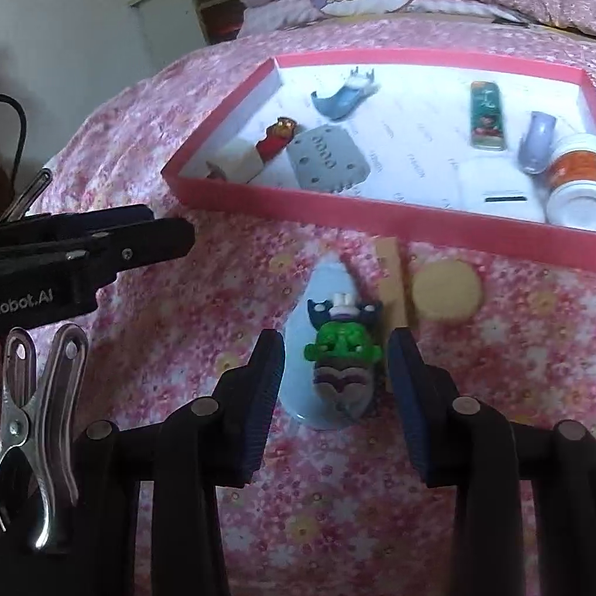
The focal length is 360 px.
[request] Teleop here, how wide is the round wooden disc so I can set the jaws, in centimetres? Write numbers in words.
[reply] three centimetres
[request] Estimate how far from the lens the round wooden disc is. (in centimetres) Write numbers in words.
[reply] sixteen centimetres
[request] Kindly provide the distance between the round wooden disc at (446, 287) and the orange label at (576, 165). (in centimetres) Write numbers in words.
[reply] nine centimetres
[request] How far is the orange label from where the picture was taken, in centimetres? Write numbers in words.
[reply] fourteen centimetres
